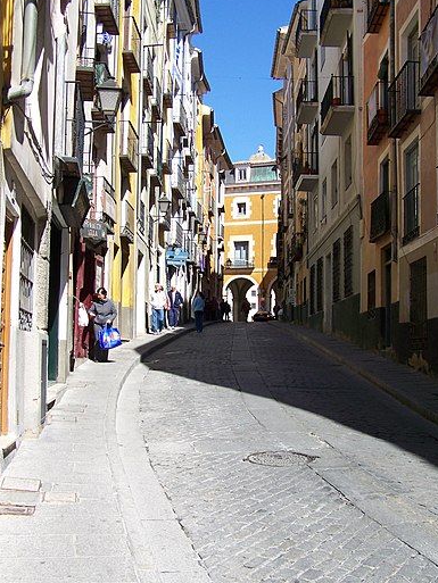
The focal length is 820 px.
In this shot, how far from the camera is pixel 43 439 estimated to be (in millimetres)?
8493

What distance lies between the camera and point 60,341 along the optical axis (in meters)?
12.4

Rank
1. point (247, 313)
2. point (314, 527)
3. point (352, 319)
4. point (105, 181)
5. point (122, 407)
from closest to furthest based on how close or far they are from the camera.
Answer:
point (314, 527) < point (122, 407) < point (105, 181) < point (352, 319) < point (247, 313)

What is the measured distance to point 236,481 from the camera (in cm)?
708

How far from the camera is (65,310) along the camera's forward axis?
1263 centimetres

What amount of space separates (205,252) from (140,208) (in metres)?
26.2

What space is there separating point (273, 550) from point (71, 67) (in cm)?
973

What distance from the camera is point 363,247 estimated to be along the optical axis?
21.4 m

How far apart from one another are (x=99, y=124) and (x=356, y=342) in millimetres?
9184

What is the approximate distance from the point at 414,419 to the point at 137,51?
1624 cm

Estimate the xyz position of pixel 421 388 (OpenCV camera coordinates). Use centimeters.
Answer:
(331, 158, 1341)

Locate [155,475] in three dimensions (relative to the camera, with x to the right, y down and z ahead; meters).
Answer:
(-0.57, 1.65, 7.36)

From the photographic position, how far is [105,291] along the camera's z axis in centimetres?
1583

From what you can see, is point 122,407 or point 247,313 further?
point 247,313

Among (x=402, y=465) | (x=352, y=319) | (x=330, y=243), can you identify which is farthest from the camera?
(x=330, y=243)

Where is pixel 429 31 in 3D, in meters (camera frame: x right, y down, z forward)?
(3.70, -4.58, 14.40)

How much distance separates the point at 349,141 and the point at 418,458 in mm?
17743

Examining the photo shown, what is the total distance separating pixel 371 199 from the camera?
2047 centimetres

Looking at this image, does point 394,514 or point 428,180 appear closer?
point 394,514

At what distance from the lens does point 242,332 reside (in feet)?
94.5

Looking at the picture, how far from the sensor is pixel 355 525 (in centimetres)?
578

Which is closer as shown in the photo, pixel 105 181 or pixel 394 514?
pixel 394 514

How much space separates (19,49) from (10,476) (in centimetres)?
358
